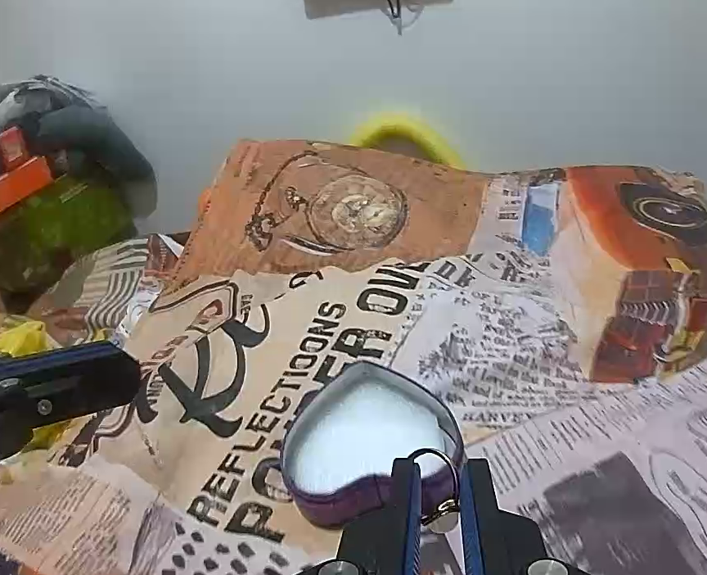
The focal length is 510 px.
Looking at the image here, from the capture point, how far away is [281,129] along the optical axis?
1526 millimetres

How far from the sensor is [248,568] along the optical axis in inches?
9.34

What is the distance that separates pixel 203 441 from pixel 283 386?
72 mm

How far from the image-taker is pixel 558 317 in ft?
1.28

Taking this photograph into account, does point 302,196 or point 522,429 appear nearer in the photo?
point 522,429

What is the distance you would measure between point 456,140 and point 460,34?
0.31 meters

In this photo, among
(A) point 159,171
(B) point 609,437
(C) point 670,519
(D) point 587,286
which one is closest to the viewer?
(C) point 670,519

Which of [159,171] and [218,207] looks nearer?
[218,207]

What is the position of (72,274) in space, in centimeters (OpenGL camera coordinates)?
(-72.9, 5.3, -116.4)

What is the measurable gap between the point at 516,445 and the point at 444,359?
0.09m

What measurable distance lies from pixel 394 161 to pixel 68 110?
49.68 inches

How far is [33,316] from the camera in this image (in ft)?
3.52

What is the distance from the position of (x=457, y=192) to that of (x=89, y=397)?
27.36 inches

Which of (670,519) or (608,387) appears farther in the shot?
(608,387)

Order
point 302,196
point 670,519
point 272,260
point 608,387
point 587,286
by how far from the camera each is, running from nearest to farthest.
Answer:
point 670,519 → point 608,387 → point 587,286 → point 272,260 → point 302,196

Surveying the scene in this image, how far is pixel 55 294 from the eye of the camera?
3.675ft

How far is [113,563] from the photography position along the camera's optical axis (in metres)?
0.23

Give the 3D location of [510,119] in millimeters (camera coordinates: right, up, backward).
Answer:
(424, 485, -1326)

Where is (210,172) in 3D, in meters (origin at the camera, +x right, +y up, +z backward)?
(-0.495, 0.399, -1.667)

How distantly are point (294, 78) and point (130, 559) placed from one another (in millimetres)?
1427

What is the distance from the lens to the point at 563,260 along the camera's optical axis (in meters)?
0.55

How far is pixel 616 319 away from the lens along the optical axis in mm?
370

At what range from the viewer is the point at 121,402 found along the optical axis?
15.9 centimetres
